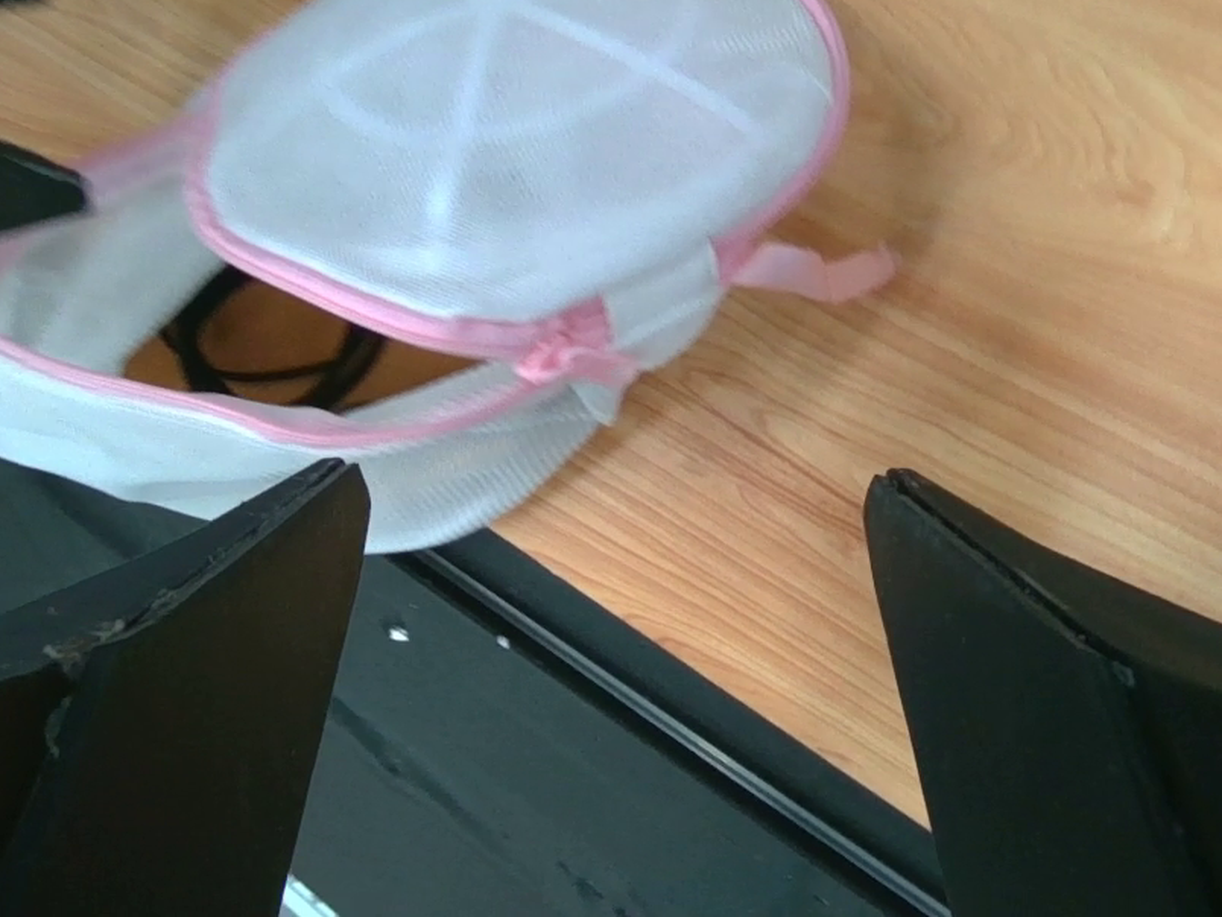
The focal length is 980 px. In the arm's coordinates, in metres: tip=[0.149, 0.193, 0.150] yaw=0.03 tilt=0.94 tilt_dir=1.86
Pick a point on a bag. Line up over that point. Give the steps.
Bag: at (499, 117)
Going straight down, the gripper lands at: (781, 431)
Error right in the image: about -0.040 m
Error up in the image: about 0.070 m
Image right, in the arm's axes = (cos(yaw), sin(yaw)) = (cos(0.03), sin(0.03)) = (1.000, 0.030)
Image up, in the arm's axes = (-sin(yaw), cos(yaw)) = (-0.030, 1.000)
Move = error right * image right + error up * image up = -0.040 * (1.000, 0.030) + 0.070 * (-0.030, 1.000) = (-0.042, 0.069) m
Target = tip + move = (0.149, 0.193) + (-0.042, 0.069) = (0.107, 0.262) m
Length of the move = sqrt((-0.042)^2 + 0.069^2) = 0.081 m
Already lined up (within 0.02 m)? 0.081 >= 0.02, so no
